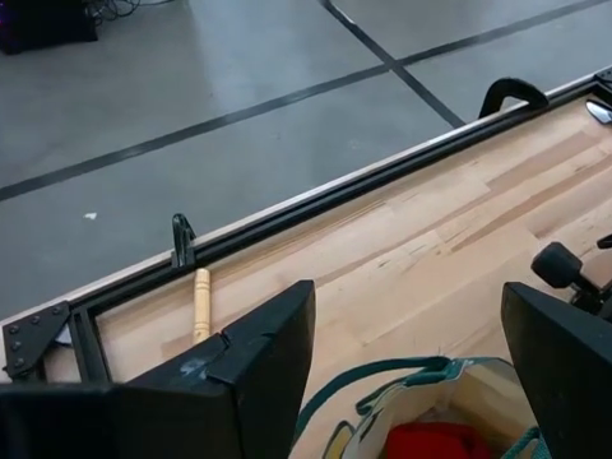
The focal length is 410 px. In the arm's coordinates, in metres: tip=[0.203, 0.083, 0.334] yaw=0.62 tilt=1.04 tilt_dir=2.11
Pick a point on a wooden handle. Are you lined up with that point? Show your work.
Wooden handle: at (202, 302)
Spot straight below the gripper: below the picture
Offset right in the picture ≈ -0.155 m
Offset up in the picture ≈ 0.176 m
Picture right, in the arm's axes = (cos(yaw), sin(yaw)) = (cos(0.62), sin(0.62)) = (0.814, 0.581)
Picture up, in the arm's axes = (-sin(yaw), cos(yaw)) = (-0.581, 0.814)
Move = offset right × picture right + offset up × picture up = -0.155 × (0.814, 0.581) + 0.176 × (-0.581, 0.814) = (-0.228, 0.053) m
New position = tip + move = (0.203, 0.083) + (-0.228, 0.053) = (-0.025, 0.136) m
Distance to move = √((-0.228)² + 0.053²) = 0.234 m
Lined up (within 0.02 m)? 0.234 ≥ 0.02, so no
